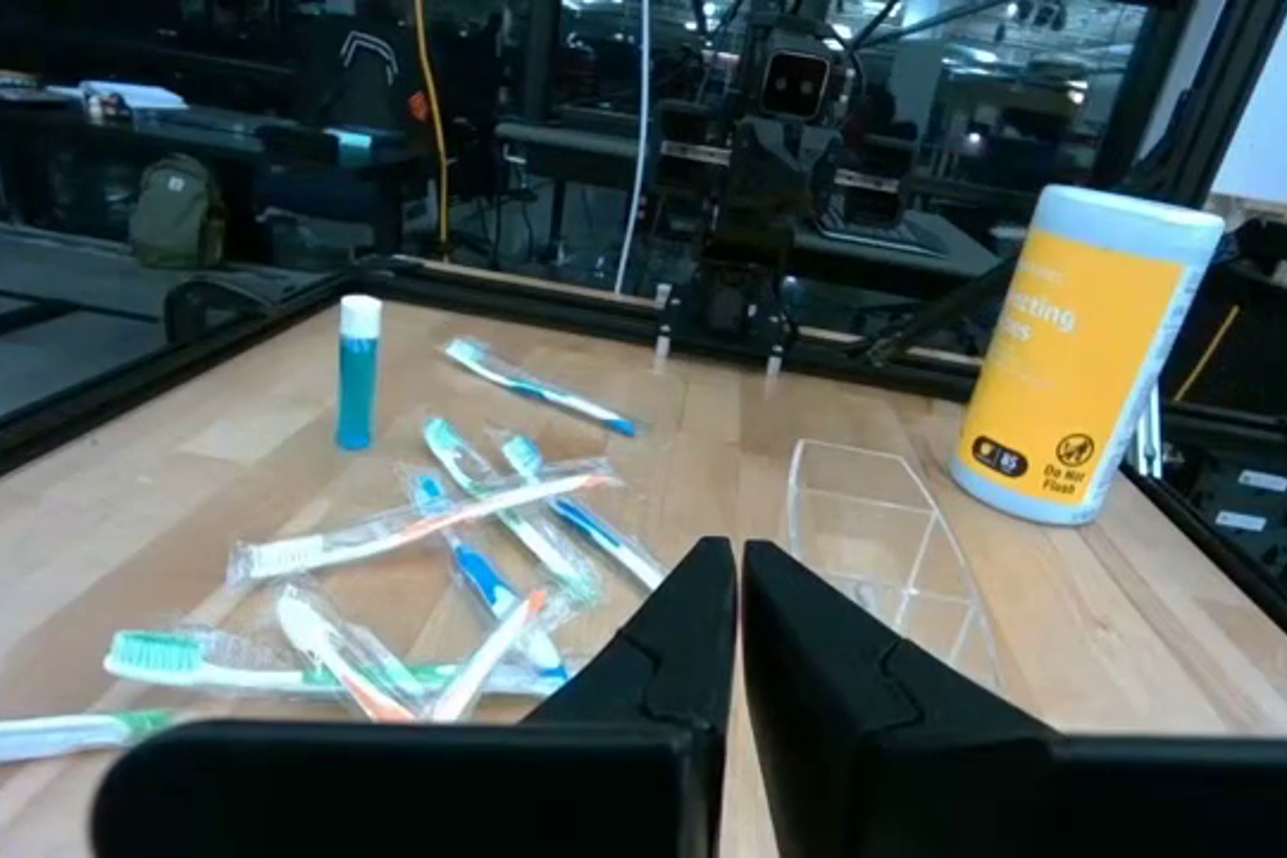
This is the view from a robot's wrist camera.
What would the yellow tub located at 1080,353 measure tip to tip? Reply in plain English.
21.4 cm end to end.

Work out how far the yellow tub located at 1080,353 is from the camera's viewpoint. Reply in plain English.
I'd say 48.8 cm.

